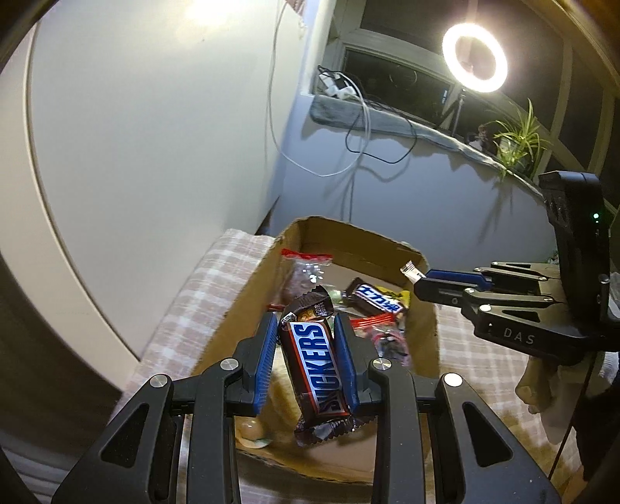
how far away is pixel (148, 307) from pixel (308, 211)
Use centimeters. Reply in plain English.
distance from pixel (308, 211) to pixel (148, 307) is roughly 60 cm
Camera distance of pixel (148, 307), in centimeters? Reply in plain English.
Pixel (148, 307) has a depth from the camera of 20 cm.
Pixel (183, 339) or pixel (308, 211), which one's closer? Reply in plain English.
Checking pixel (308, 211) against pixel (183, 339), the one with less depth is pixel (183, 339).
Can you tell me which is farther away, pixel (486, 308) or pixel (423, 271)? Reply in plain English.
Given pixel (486, 308) and pixel (423, 271), the farther one from the lens is pixel (423, 271).
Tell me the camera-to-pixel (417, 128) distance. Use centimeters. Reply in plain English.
Seen from the camera, pixel (417, 128) lies at a depth of 52 cm.
